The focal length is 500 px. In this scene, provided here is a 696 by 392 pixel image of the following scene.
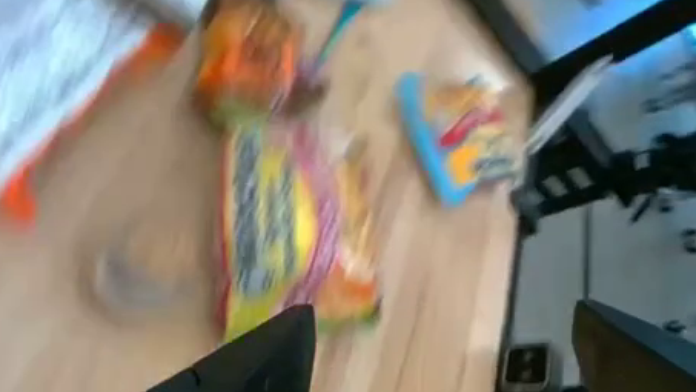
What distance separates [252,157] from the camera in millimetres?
282

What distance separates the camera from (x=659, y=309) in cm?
300.9

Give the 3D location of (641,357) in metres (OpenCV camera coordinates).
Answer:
(0.048, 0.027, 0.076)

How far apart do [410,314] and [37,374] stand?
24.5 cm

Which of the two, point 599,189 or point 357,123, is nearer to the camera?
point 357,123

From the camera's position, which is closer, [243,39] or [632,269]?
[243,39]

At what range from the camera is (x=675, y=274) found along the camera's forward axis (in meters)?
3.431

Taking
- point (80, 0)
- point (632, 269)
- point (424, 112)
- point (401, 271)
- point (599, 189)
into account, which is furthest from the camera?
point (632, 269)

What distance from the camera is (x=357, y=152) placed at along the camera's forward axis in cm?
33.0

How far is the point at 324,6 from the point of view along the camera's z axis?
0.443 metres

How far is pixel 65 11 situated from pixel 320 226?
6.32 inches

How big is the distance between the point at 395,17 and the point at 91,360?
1.347 feet

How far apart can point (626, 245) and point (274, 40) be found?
3.206 meters

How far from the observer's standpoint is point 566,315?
2.248 meters

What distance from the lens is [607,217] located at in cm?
291.1

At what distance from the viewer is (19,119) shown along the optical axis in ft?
0.727

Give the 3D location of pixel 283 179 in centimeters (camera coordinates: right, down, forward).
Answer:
(-3.6, -0.9, 28.9)

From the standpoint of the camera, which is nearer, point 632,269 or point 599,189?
point 599,189

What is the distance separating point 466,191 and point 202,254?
240 millimetres

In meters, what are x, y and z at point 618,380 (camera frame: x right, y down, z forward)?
(0.048, 0.033, 0.082)

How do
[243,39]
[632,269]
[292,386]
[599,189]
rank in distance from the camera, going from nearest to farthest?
1. [292,386]
2. [243,39]
3. [599,189]
4. [632,269]

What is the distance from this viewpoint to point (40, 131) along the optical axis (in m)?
0.225

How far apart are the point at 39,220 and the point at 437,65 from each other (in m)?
0.407
